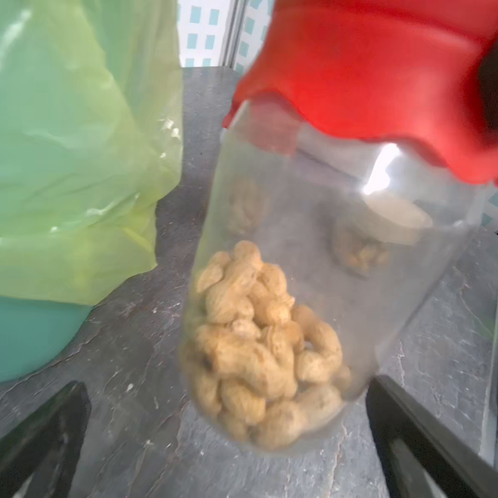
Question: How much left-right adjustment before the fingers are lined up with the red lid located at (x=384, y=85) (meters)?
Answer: Right 0.030 m.

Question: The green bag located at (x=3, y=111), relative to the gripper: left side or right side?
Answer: Left.

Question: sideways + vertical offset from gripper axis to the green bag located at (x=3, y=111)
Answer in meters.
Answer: Left 0.051 m and up 0.084 m.

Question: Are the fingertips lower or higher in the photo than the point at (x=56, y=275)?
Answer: Lower.

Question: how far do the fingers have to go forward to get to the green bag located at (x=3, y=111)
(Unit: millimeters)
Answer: Approximately 7 mm.

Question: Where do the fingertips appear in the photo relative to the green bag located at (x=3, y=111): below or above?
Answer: Below.

